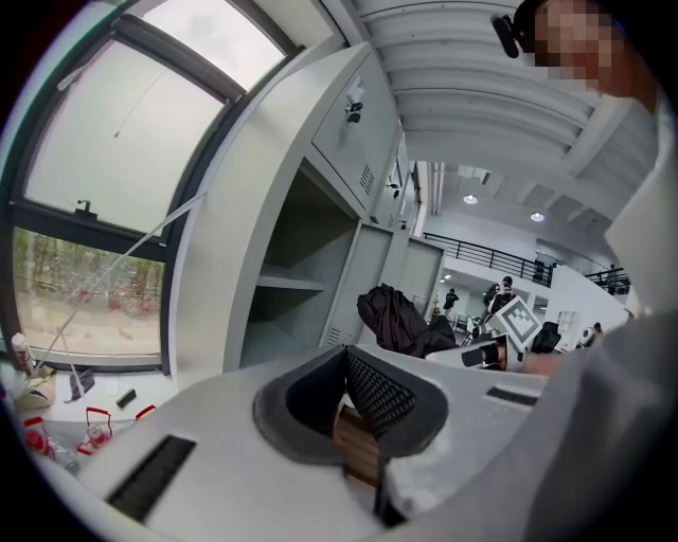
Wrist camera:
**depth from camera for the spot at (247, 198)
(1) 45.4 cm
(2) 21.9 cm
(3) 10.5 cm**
(2) 21.9 cm

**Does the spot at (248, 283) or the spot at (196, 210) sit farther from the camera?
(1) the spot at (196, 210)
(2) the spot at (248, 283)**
(1) the spot at (196, 210)

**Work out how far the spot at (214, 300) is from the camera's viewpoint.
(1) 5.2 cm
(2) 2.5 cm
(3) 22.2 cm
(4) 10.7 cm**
(3) 22.2 cm

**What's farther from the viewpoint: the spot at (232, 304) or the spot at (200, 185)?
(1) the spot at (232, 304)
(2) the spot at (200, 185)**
(2) the spot at (200, 185)

